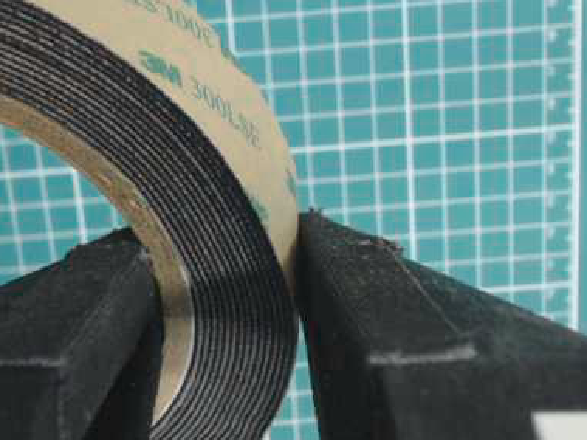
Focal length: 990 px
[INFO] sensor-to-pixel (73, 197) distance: 29 cm
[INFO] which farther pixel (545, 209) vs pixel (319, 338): Pixel (545, 209)
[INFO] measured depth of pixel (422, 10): 28 cm
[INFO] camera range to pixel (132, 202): 12 cm
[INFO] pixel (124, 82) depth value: 11 cm
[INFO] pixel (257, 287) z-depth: 13 cm
